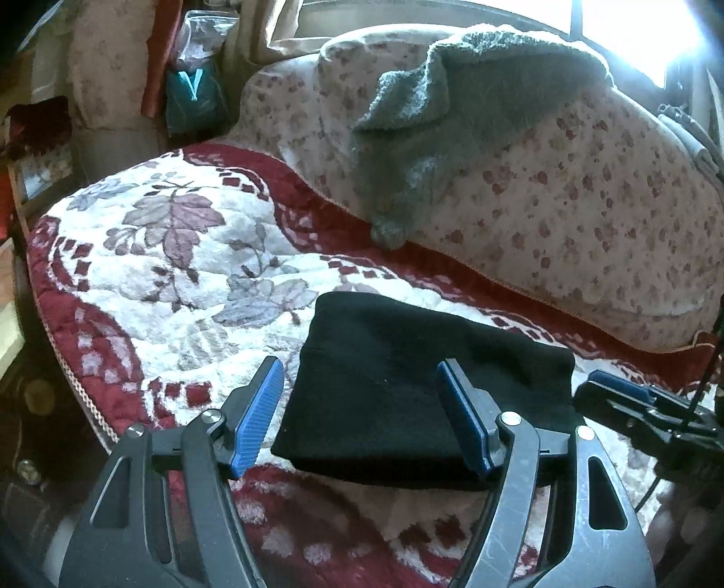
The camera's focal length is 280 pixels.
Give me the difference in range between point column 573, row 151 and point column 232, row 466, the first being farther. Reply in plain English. Point column 573, row 151 is 312 millimeters farther back.
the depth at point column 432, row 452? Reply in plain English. Approximately 132 millimeters.
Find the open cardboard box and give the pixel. There isn't an open cardboard box in this view.
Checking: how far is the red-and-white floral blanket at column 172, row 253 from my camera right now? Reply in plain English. Approximately 289 millimeters.
